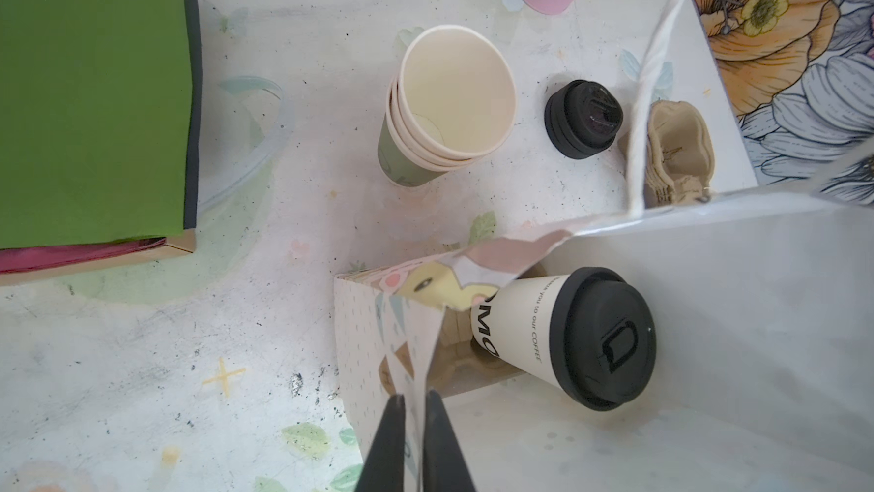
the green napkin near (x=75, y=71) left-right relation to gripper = left
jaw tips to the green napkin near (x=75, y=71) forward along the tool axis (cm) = 19.5
